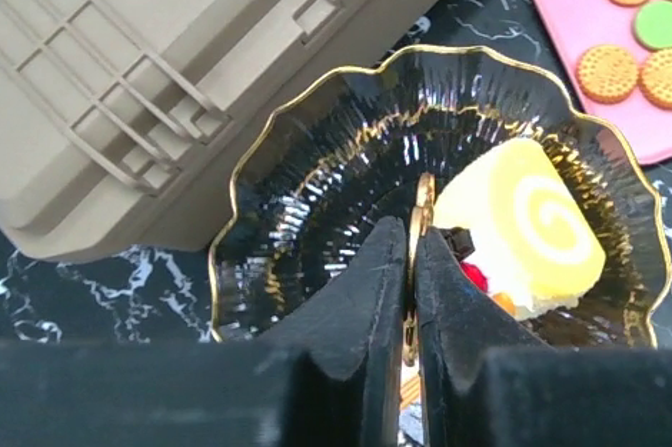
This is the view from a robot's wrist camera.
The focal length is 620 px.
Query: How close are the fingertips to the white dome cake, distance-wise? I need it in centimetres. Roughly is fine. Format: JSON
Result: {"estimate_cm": 6}
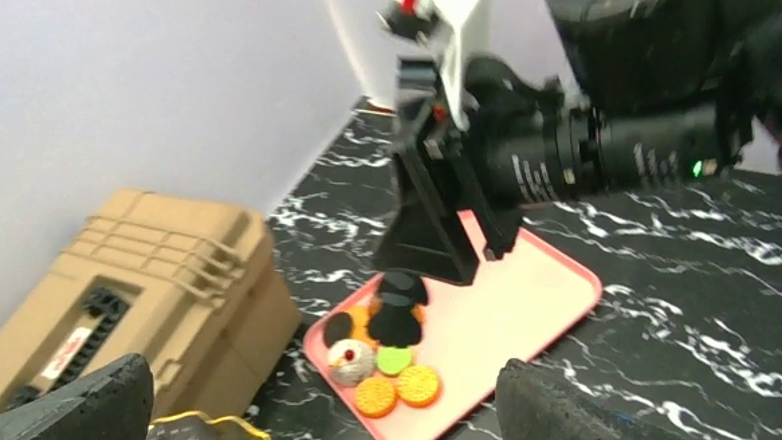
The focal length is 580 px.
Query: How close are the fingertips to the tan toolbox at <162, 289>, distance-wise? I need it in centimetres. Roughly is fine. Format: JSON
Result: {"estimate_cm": 44}
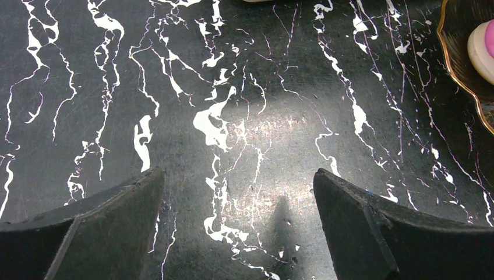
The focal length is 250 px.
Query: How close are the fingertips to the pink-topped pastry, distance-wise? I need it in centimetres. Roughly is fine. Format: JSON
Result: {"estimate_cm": 25}
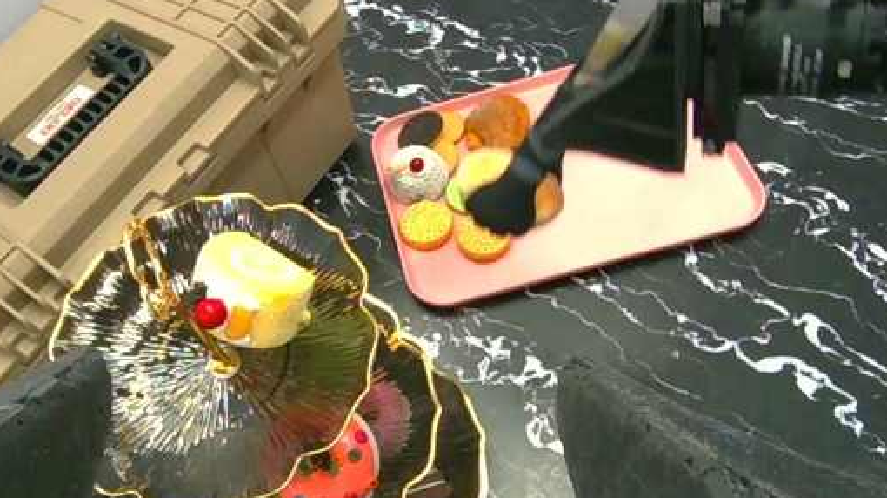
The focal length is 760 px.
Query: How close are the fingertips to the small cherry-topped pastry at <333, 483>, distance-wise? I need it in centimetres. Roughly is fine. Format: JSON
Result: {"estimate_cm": 29}
